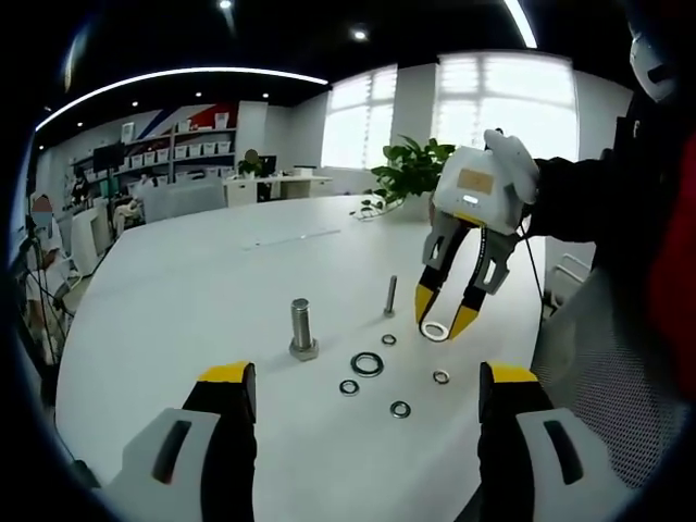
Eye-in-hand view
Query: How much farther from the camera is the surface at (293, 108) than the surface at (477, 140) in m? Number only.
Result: 2.41
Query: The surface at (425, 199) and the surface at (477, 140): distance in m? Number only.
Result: 2.04
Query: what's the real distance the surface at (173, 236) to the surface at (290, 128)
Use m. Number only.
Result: 5.44
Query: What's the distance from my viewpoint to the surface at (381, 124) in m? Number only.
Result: 3.07
